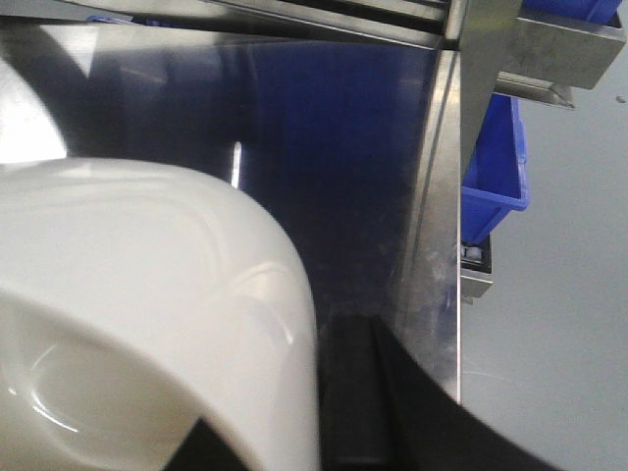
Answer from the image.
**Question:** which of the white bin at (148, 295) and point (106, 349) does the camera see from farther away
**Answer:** point (106, 349)

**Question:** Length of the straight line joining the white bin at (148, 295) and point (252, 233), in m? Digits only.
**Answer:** 0.04

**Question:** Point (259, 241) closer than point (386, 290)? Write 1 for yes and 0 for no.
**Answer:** 1

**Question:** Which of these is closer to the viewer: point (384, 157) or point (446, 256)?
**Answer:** point (446, 256)

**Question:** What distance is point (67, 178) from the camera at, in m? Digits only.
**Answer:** 0.10

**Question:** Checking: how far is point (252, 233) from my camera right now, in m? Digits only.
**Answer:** 0.11

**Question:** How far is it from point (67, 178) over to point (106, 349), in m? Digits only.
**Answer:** 0.06

